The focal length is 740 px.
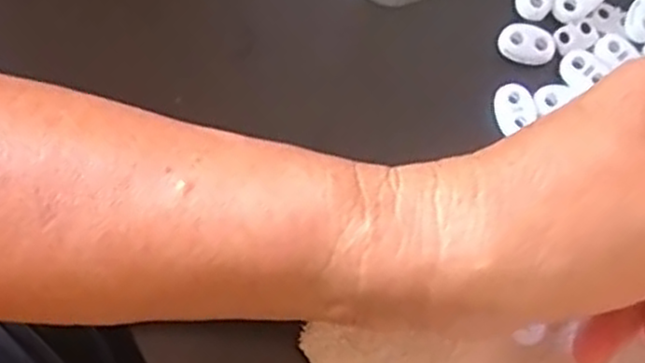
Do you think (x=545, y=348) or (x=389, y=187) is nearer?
(x=389, y=187)

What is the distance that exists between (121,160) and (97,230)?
2.2 centimetres

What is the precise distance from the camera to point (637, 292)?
195 millimetres

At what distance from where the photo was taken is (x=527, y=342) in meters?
0.270

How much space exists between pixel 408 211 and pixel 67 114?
4.31 inches

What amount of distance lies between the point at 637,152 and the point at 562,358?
0.353ft

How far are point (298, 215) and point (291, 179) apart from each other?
11 mm

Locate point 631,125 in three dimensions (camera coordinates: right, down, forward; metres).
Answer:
(0.075, -0.013, 0.191)

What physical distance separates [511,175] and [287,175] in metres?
0.060

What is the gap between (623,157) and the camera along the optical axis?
18.7 centimetres

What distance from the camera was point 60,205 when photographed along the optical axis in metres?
0.215

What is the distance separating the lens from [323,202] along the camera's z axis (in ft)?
0.659

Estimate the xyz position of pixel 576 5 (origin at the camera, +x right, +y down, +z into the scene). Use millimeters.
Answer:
(103, -71, 321)

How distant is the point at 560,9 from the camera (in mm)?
322

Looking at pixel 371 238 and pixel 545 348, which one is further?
pixel 545 348

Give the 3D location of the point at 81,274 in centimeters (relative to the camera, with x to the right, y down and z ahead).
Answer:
(-7.4, 2.9, 22.1)

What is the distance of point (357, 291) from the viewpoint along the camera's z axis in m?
0.204

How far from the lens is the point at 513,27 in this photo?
316 millimetres

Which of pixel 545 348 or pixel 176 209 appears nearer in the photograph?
pixel 176 209

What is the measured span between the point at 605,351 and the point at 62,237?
0.174 m

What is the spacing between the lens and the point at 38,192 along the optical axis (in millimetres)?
215
